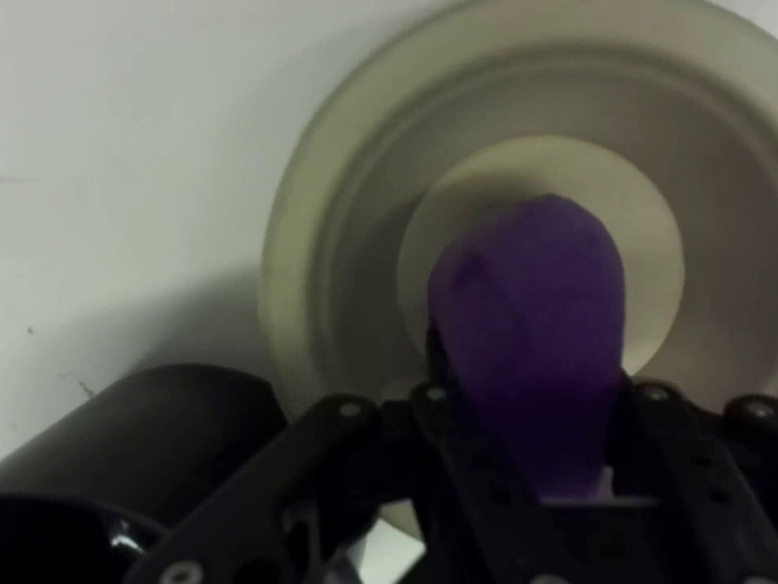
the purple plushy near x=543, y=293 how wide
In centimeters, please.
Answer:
4 cm
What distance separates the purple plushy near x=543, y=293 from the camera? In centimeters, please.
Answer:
13 cm
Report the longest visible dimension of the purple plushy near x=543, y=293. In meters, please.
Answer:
0.06 m
